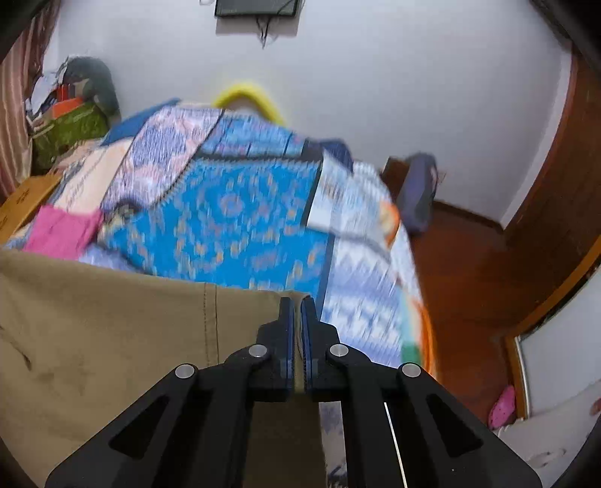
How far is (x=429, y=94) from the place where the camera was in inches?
35.23

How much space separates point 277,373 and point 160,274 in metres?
0.179

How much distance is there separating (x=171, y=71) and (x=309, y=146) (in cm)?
119.9

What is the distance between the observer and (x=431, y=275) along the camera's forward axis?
102.0 centimetres

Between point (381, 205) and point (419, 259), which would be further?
point (419, 259)

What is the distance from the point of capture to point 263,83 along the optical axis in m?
0.987

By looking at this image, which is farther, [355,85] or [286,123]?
[286,123]

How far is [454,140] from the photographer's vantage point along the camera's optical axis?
105.6 cm

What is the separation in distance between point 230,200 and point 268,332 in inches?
9.82

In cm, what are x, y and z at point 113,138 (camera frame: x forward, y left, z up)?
(44.3, 50.2, 30.8)

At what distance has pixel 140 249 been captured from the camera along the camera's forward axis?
204 mm

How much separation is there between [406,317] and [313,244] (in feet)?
0.461

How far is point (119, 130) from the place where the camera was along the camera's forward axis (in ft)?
1.503

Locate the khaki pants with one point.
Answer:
(112, 338)

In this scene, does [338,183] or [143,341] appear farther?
[338,183]

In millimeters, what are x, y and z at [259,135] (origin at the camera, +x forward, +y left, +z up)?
(441, 71, 236)

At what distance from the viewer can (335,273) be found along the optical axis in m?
0.240

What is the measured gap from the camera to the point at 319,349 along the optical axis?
81 mm
